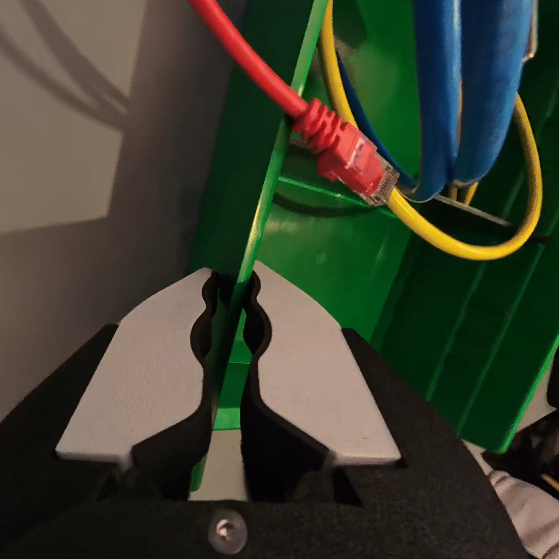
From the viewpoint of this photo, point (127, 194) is 17.6 cm away.
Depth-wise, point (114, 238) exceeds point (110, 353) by 10.0 cm.
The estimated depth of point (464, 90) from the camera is 8.8 cm.
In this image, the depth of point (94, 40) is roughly 15.3 cm.
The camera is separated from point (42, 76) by 14.5 cm.
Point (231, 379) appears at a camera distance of 20.8 cm.
